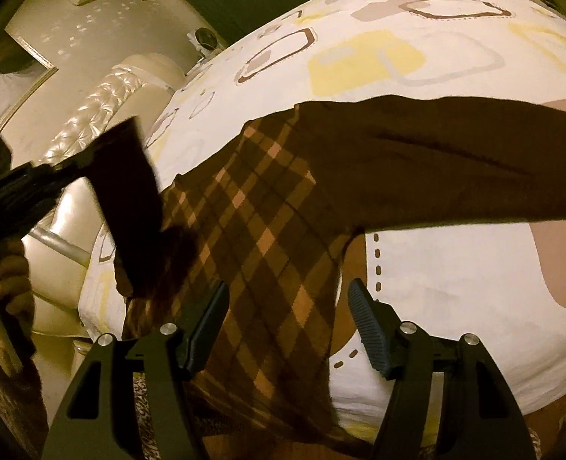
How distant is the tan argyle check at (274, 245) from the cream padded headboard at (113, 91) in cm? 158.7 cm
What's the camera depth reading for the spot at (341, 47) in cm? 31.1 cm
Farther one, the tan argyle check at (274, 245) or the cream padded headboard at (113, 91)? The cream padded headboard
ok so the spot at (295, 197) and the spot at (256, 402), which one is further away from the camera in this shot The spot at (295, 197)
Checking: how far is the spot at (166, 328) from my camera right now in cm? 7.3 cm
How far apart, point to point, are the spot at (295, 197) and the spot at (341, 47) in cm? 33.3 cm
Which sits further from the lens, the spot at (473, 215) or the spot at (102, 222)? The spot at (102, 222)
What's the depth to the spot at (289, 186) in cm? 21.8 cm
